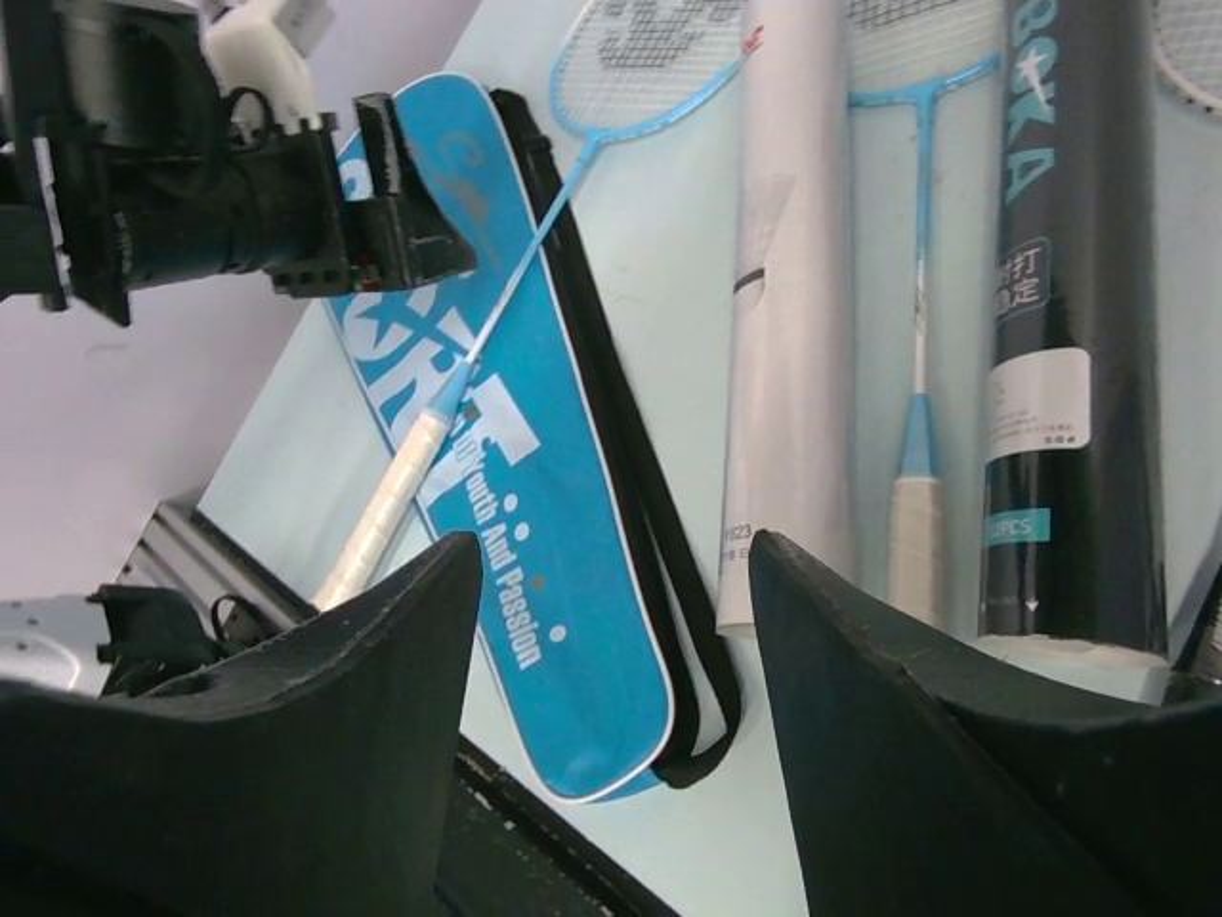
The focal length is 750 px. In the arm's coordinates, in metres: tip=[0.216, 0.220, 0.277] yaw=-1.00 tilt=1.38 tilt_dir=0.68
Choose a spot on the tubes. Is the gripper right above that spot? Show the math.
Tubes: at (793, 287)
Where the gripper would land: (905, 711)
Error right in the picture ~ -0.005 m
Error up in the picture ~ 0.201 m
Picture right, in the arm's axes = (cos(yaw), sin(yaw)) = (cos(-1.00), sin(-1.00)) = (0.540, -0.841)
Picture up, in the arm's axes = (-sin(yaw), cos(yaw)) = (0.841, 0.540)
Move = error right * picture right + error up * picture up = -0.005 * (0.540, -0.841) + 0.201 * (0.841, 0.540) = (0.166, 0.113) m
New position = tip + move = (0.216, 0.220) + (0.166, 0.113) = (0.382, 0.333) m
Length of the move = sqrt(0.166**2 + 0.113**2) = 0.201 m
Lined up (within 0.02 m)? 0.201 >= 0.02, so no
